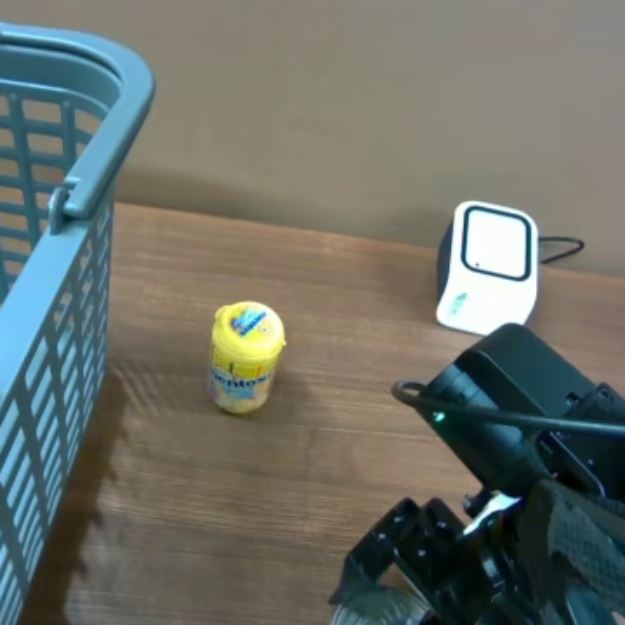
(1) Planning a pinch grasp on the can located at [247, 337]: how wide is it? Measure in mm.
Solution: 53
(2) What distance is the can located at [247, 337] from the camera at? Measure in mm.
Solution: 434
